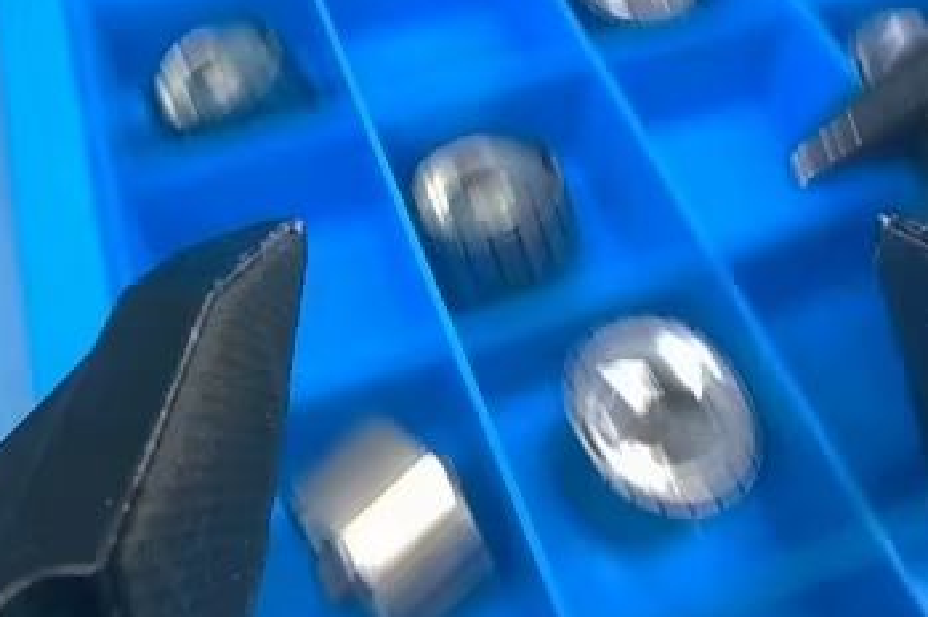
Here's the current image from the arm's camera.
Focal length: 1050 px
The width of the metal rollers is 1.2in.
